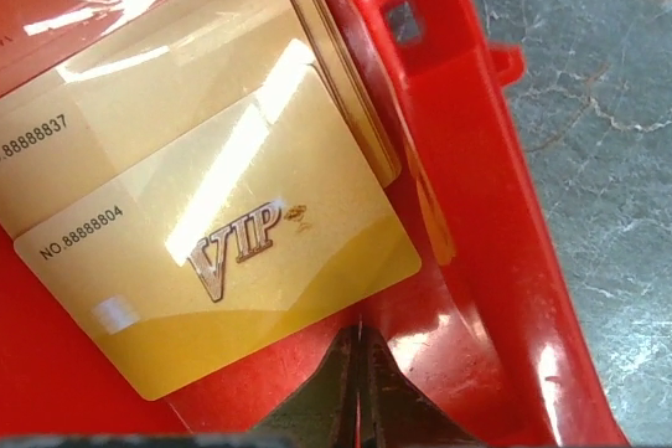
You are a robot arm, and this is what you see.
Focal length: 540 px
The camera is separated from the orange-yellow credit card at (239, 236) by 12.8 centimetres.
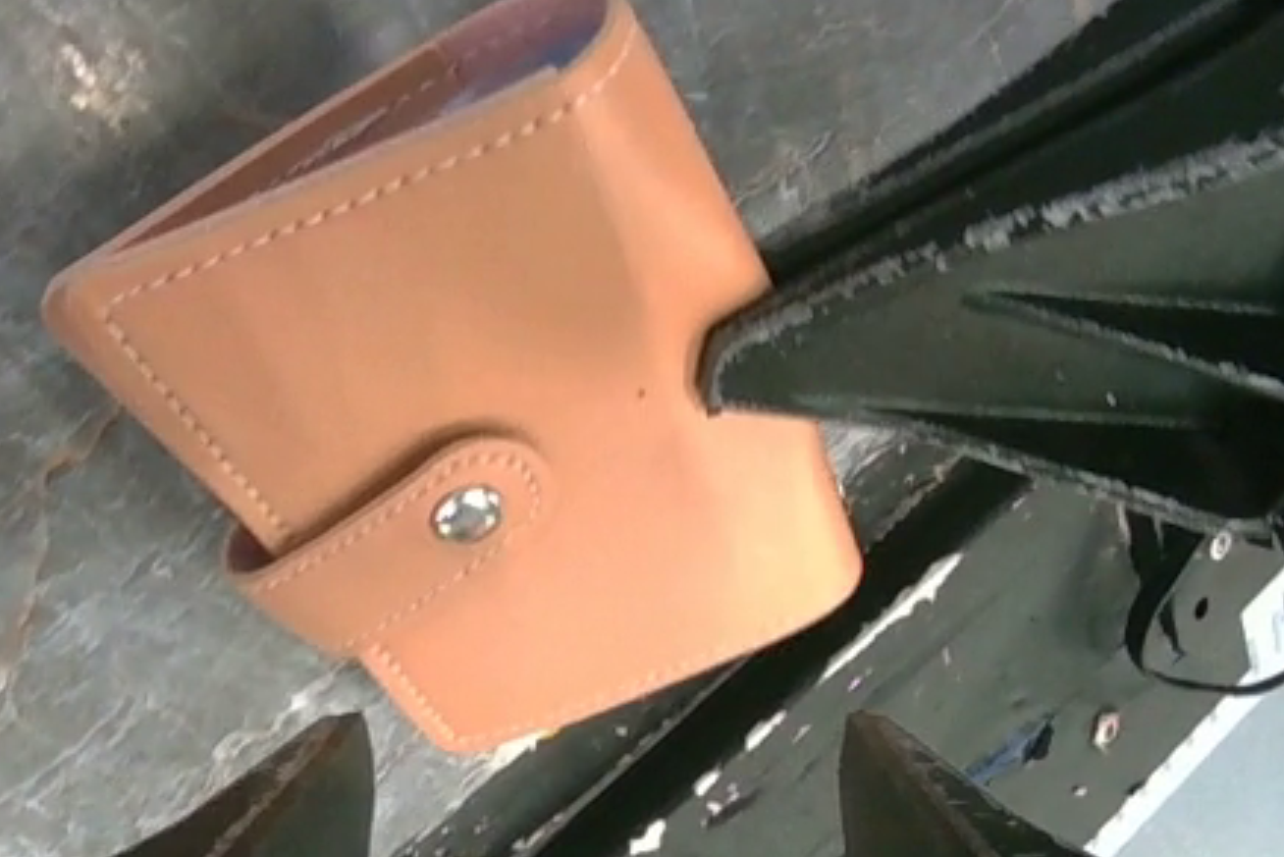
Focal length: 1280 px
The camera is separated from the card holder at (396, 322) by 14.6 centimetres.
